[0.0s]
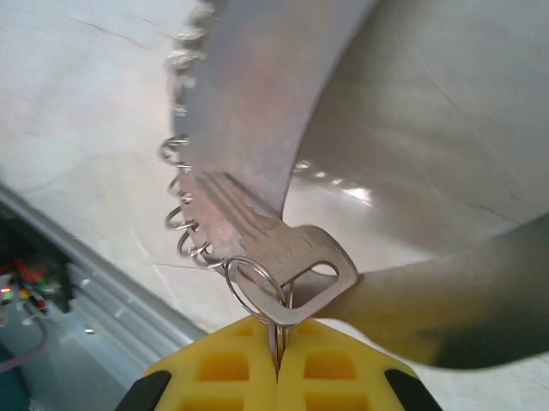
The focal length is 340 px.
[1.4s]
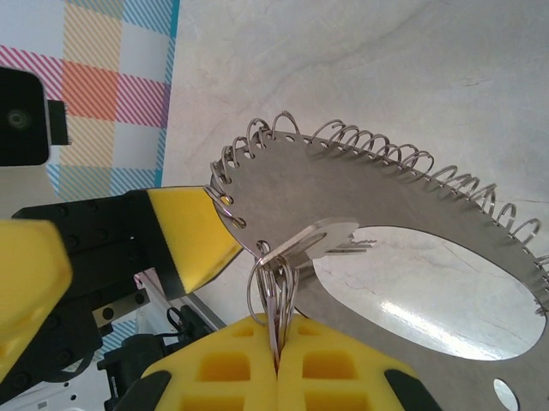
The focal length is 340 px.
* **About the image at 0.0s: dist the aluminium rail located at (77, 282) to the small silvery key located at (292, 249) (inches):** 10.4
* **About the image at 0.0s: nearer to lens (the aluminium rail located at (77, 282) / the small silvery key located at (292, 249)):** small silvery key
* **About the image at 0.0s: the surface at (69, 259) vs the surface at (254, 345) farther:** surface at (69, 259)
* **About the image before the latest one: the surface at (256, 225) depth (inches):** 3.5
